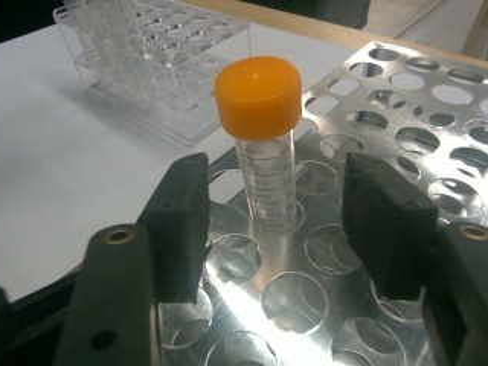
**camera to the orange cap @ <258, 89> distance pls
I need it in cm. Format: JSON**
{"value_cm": 7.6}

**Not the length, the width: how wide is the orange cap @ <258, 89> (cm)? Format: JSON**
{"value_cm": 1.9}

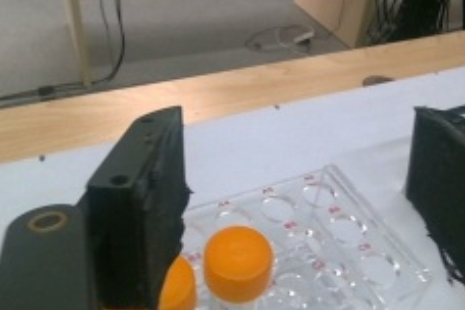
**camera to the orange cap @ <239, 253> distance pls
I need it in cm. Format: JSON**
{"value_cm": 13.2}

